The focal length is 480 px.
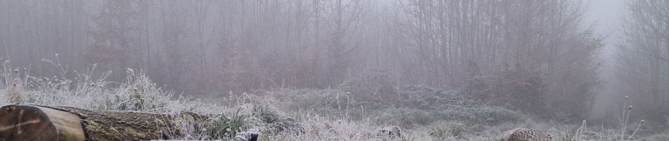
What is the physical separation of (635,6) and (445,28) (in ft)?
17.6

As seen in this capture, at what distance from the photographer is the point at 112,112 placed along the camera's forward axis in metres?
2.79

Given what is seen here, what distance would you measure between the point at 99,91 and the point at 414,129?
4968 millimetres

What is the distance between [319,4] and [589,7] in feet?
28.9

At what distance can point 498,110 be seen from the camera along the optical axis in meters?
11.0

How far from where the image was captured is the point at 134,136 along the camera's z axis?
2799mm

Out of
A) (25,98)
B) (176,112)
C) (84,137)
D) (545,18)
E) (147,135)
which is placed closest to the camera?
(84,137)

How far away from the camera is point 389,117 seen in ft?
31.9

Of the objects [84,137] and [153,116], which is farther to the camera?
[153,116]

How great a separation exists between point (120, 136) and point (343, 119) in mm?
3243

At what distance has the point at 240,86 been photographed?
49.2ft

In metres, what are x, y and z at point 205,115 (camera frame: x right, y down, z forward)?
(-1.05, 0.37, 3.80)

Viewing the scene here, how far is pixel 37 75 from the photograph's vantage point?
16425mm

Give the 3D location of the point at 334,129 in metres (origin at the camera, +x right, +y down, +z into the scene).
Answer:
(-0.01, 0.56, 4.50)

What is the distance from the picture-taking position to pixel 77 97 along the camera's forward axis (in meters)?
4.75

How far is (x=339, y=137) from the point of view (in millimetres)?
3847

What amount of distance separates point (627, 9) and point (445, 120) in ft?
32.9

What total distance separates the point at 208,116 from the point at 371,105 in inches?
315

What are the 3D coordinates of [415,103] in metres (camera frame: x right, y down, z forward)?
(1.94, 0.81, 11.59)

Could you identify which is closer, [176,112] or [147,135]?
[147,135]

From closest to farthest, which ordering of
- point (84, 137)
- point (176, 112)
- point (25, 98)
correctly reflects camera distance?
point (84, 137), point (176, 112), point (25, 98)

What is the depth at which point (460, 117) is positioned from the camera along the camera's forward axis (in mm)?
10328

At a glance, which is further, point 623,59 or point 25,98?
point 623,59
